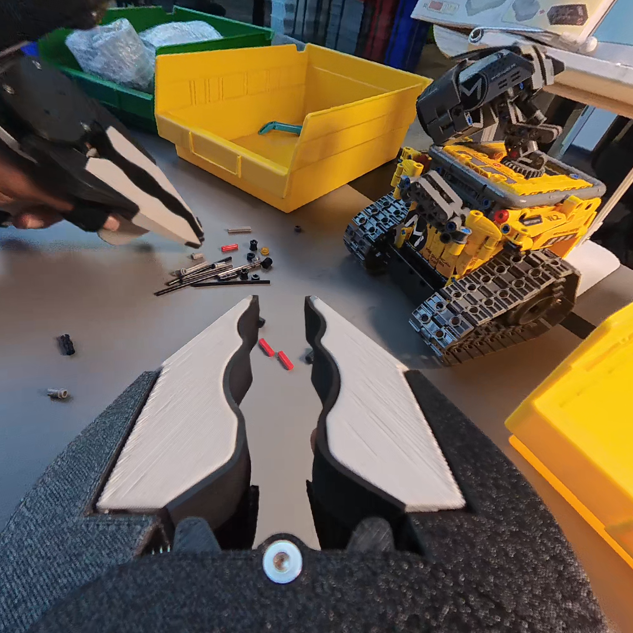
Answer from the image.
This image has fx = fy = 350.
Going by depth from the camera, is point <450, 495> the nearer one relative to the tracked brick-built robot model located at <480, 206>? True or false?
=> true
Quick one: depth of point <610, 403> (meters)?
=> 0.276 m
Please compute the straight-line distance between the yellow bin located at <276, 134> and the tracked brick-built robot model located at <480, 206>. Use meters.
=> 0.415 m
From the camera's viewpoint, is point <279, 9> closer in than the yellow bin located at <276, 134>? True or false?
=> false
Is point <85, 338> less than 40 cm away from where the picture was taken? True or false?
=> true
